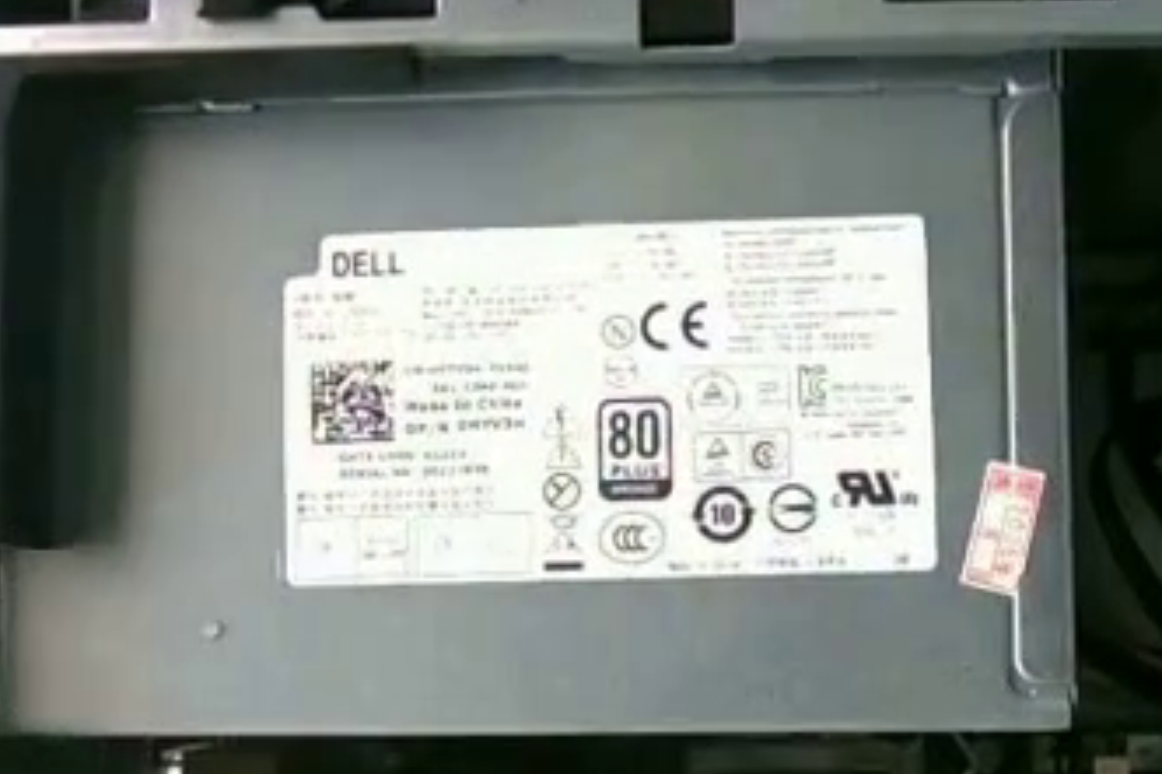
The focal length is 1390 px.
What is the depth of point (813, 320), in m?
0.166
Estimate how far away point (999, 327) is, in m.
0.165
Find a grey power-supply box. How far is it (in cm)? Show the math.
Position in the image: (523, 401)
Edges: (63, 409), (1064, 393)
Size in pixels = √((1064 - 63)² + (409 - 393)²) = 1001 px
Physical size ≈ 12.1 cm
Distance = focal length · physical size / size in pixels = 1390 · 12.1 / 1001 = 16.8 cm
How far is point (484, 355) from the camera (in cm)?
16.7
